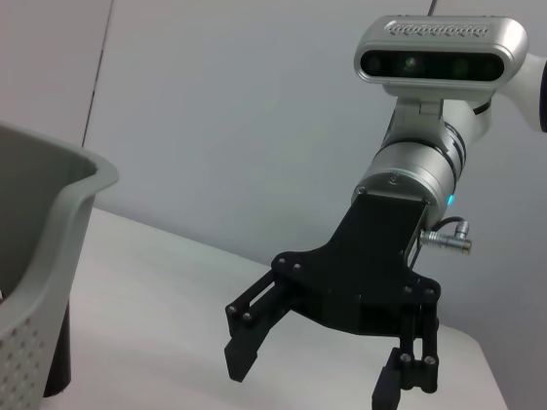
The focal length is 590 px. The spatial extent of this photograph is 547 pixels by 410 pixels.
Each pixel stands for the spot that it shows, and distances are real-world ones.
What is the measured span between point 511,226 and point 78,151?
631mm

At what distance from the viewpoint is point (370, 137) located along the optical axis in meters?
0.765

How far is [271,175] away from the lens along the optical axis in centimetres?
79.0

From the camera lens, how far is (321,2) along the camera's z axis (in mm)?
737

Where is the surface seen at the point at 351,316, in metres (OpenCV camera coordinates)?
(0.041, 0.059, 0.312)

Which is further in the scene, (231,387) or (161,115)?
(161,115)

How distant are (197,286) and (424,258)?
31.7cm

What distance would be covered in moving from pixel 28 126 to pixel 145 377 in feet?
1.614

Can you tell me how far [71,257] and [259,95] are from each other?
0.551 metres

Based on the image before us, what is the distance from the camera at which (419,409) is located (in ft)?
1.766

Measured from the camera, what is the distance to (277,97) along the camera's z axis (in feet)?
2.517

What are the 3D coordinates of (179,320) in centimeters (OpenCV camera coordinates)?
(-8.9, 11.0, 56.0)

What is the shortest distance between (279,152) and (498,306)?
0.353 metres

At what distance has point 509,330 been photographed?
800 millimetres

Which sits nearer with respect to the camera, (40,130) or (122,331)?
(122,331)

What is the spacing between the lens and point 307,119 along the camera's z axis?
76.9 centimetres

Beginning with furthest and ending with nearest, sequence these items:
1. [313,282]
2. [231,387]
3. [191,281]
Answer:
1. [191,281]
2. [231,387]
3. [313,282]

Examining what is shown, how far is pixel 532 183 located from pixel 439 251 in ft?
0.463

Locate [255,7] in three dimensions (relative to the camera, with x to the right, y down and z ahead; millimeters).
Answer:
(-22, -247, 747)

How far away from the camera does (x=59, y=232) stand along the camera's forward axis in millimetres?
211

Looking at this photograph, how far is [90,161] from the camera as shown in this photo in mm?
272

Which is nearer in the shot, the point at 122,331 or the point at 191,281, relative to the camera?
the point at 122,331

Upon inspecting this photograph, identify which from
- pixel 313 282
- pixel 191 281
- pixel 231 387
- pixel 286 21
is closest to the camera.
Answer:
pixel 313 282
